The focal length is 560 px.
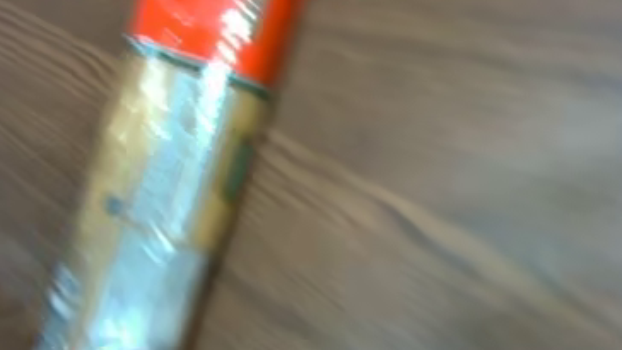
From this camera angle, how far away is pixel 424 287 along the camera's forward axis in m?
0.237

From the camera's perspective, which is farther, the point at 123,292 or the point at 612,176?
the point at 123,292

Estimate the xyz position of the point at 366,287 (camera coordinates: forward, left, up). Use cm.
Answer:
(24.8, -2.5, -5.1)

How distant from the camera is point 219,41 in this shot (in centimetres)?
26.1

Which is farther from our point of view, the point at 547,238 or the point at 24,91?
the point at 24,91

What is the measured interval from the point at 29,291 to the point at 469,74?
0.288m

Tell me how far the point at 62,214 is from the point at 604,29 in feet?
1.003

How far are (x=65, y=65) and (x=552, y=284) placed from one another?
1.006ft

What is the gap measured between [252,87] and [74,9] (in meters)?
0.163

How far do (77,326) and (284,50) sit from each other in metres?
0.168

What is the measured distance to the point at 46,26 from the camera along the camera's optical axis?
367 millimetres

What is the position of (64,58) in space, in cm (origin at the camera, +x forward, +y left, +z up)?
(35.5, 15.4, 7.2)

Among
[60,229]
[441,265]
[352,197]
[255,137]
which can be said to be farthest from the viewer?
[60,229]

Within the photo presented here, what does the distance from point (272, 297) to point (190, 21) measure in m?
0.137

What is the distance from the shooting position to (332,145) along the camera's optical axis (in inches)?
10.40

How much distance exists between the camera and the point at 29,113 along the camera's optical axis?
14.37 inches

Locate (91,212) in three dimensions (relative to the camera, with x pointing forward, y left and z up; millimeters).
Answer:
(277, 107, -19)

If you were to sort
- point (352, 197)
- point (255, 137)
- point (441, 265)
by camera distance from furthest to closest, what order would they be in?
point (255, 137) > point (352, 197) > point (441, 265)

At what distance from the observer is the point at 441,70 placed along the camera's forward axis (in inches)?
9.62

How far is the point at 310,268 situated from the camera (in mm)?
262

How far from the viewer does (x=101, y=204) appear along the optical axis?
27.4 centimetres

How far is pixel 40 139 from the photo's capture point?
1.175ft

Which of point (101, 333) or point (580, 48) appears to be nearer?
point (580, 48)
